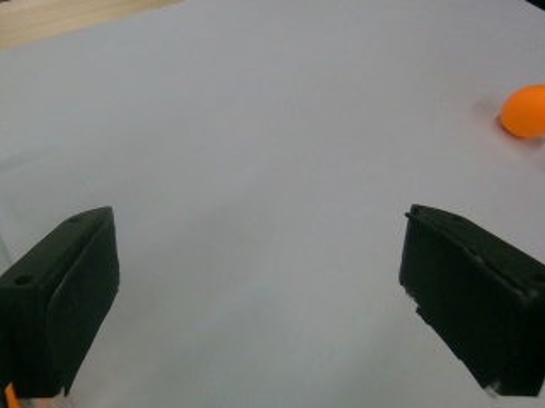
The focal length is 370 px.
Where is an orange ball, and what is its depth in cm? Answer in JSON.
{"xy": [532, 114], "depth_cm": 27.5}
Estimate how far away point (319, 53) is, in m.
0.33
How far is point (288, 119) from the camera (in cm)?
27.7
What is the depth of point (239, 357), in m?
0.18
